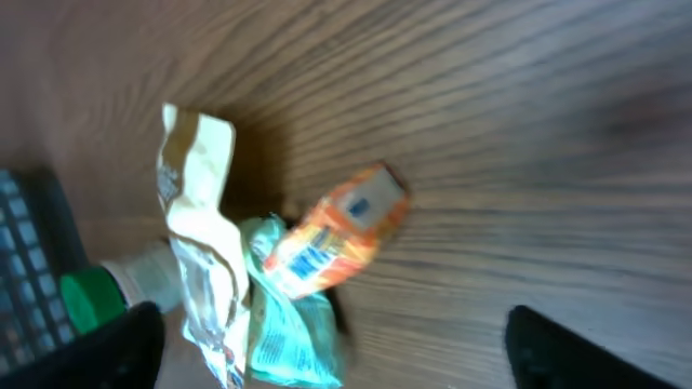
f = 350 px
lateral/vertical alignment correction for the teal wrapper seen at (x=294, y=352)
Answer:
3.1 cm to the left; 11.0 cm down
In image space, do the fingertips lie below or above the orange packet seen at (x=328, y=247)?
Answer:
Below
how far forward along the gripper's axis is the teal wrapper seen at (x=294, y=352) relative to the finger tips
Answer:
Around 8.5 cm
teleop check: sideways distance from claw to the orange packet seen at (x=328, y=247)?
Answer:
0.7 cm to the left
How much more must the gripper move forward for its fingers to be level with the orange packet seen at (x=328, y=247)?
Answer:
Around 6.0 cm
